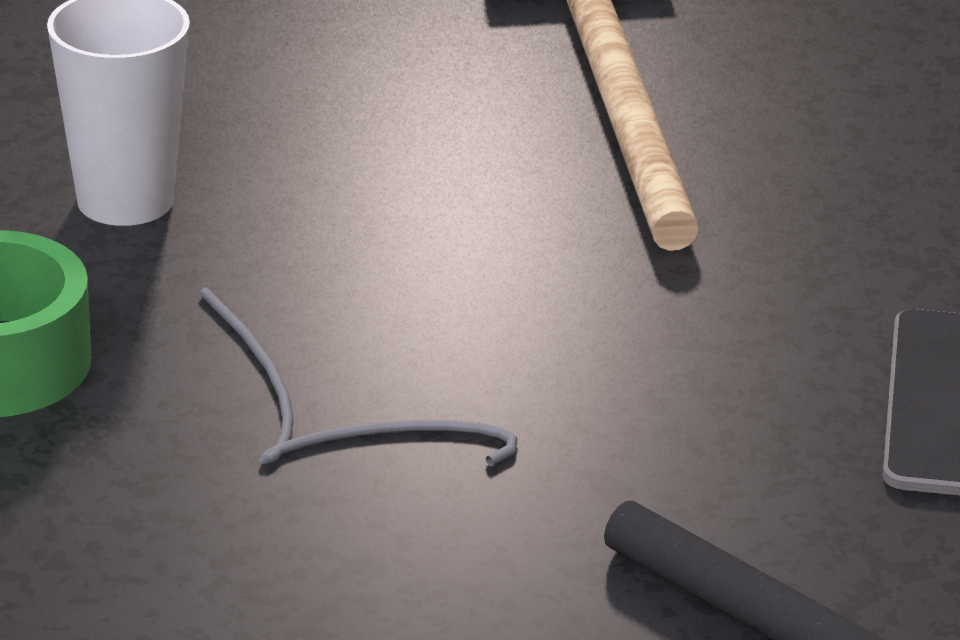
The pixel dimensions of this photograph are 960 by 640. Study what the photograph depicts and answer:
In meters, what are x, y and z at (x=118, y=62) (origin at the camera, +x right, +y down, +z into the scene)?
(-0.187, -0.133, 1.821)

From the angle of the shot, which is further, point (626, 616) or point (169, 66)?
point (169, 66)

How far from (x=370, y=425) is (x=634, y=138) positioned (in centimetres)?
28.8

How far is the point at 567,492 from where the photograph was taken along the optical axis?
1695 mm

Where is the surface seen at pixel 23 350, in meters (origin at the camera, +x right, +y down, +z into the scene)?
(-0.223, 0.015, 1.720)

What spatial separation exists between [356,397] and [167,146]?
202 millimetres

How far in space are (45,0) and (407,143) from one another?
0.889 ft

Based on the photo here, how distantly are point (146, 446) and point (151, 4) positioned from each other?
0.919ft

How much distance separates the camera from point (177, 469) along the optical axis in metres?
1.704

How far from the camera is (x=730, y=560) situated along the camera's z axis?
1.611 m

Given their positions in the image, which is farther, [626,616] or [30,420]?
[30,420]

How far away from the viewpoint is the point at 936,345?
5.884ft

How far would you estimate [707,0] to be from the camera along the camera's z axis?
2116 mm

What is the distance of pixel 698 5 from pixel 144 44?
1.258 ft

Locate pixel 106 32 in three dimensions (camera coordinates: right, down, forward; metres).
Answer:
(-0.201, -0.154, 1.887)

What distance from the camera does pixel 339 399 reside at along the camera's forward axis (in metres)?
1.756

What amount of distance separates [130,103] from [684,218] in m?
0.299

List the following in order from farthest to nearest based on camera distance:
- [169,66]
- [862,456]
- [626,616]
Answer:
[169,66] → [862,456] → [626,616]

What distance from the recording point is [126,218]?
1.886m

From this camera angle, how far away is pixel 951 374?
5.813 feet

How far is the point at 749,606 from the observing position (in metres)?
1.594

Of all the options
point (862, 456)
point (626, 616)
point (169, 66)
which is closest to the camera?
point (626, 616)
